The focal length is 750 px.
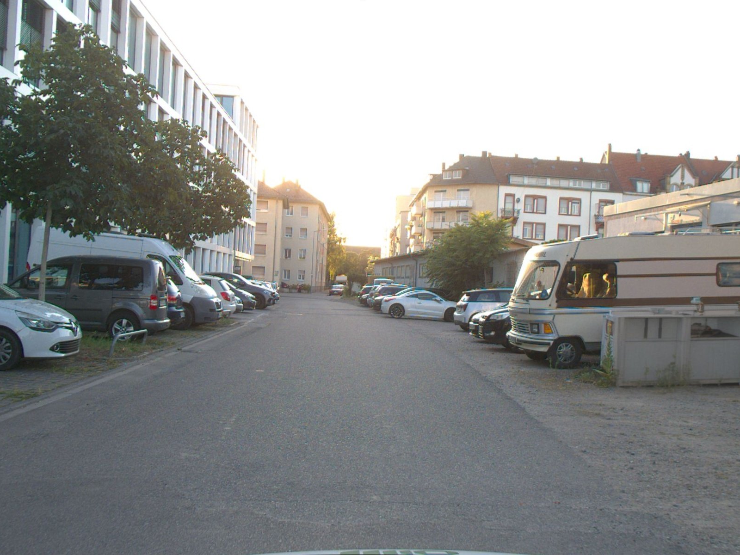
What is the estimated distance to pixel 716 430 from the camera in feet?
29.1

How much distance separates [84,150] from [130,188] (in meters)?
1.17

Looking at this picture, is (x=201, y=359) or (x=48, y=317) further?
(x=201, y=359)

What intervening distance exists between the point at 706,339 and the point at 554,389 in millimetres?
2763

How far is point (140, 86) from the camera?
14236 mm

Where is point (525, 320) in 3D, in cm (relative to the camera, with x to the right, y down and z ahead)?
(321, 86, 1550)

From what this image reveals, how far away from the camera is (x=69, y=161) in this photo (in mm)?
13169

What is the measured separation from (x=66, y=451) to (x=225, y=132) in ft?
188

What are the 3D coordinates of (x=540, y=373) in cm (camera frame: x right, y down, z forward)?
(316, 170, 1388)

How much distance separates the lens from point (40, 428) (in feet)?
25.2

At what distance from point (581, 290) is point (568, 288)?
2.18 meters

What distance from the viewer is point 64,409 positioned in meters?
8.72

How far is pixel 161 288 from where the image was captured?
1664 cm

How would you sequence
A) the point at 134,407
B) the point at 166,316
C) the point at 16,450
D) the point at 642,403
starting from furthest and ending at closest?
the point at 166,316, the point at 642,403, the point at 134,407, the point at 16,450

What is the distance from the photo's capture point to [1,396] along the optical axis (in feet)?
29.6

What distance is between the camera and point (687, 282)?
594 inches

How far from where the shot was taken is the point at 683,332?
12.3 meters

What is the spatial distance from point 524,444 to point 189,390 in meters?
4.92

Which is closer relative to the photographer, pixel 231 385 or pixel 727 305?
pixel 231 385

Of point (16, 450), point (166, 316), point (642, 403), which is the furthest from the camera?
point (166, 316)

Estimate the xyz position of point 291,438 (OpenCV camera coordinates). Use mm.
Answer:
(-791, 1548, 7530)

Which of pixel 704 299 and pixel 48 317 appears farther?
pixel 704 299

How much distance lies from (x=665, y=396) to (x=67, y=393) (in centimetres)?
864
